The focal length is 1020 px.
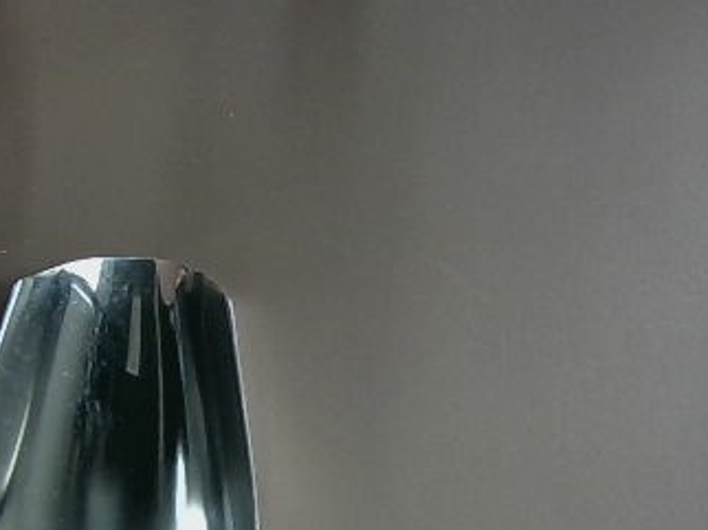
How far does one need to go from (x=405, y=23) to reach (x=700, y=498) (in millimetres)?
192

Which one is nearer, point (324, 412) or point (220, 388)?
point (220, 388)

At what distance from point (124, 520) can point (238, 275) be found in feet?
0.292

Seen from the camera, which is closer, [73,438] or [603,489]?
[73,438]

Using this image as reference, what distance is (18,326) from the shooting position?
320 mm

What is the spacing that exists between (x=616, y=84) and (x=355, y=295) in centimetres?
11.5

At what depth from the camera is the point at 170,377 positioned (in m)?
0.327

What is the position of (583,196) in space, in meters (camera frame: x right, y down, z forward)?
(0.079, -0.023, 0.351)

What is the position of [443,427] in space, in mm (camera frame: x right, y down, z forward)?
(31, 56, 345)

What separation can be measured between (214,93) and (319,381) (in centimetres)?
10.4

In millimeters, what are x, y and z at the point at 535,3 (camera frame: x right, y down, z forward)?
(62, -89, 354)

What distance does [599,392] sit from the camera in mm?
347

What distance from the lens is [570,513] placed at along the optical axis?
34.4 centimetres

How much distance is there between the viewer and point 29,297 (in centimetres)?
32.3

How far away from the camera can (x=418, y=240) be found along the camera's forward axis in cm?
34.9

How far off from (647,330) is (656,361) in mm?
11

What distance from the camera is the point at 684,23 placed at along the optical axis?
0.355m

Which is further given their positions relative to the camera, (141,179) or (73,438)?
(141,179)

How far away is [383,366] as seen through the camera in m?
0.346

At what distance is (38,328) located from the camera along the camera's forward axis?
32.1 centimetres

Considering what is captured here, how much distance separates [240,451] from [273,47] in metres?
0.137
